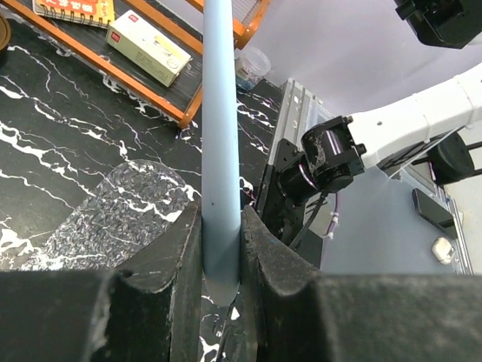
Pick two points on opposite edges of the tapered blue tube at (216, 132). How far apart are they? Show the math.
Actual size ≈ 1.2 cm
Edges: (202, 132), (237, 132)
Apparent size = 237 − 202 = 35 px
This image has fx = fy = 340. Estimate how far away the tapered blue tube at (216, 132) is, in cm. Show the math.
Depth = focal length × actual size / apparent size = 340 × 1.2 / 35 = 11.7 cm
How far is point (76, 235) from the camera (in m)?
0.35
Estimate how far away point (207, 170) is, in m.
0.12
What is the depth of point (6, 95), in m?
0.38
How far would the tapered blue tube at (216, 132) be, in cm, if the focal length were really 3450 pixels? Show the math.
Depth = focal length × actual size / apparent size = 3450 × 1.2 / 35 = 118.3 cm
